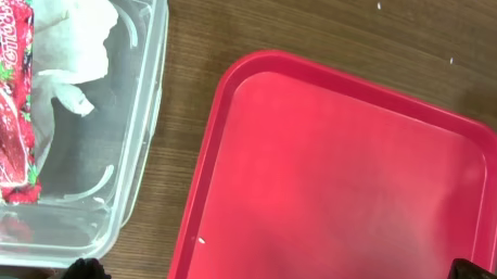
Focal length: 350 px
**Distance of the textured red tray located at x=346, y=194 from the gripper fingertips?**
0.226 meters

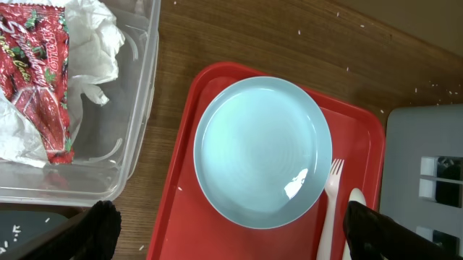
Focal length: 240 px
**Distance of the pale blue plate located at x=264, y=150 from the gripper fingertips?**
0.213 meters

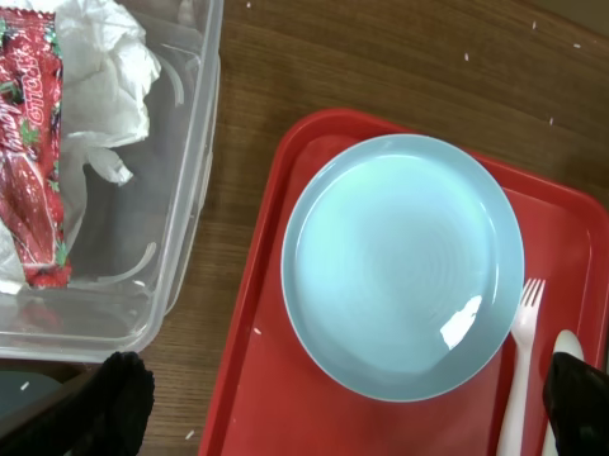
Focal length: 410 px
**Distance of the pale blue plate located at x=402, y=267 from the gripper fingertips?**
0.212 meters

